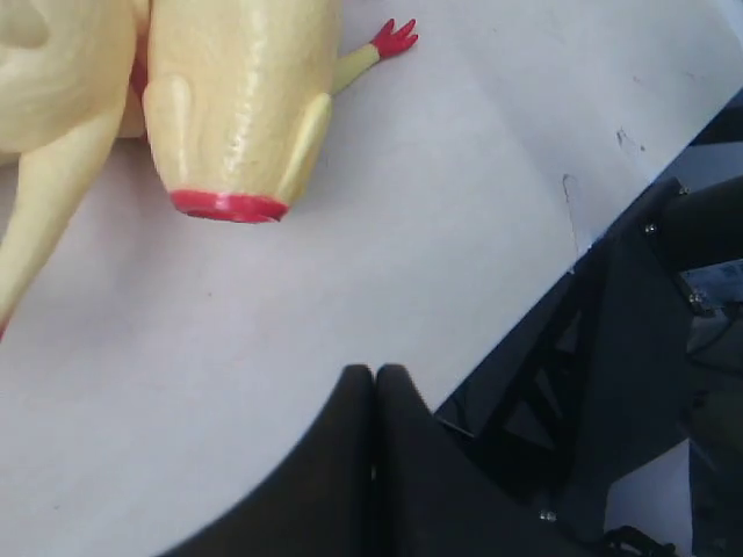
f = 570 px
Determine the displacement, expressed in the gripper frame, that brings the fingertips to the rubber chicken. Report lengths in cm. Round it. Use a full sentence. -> Along the gripper's own axes, the rubber chicken is offset from the fingertips by 6 cm left, 6 cm up and 14 cm forward.
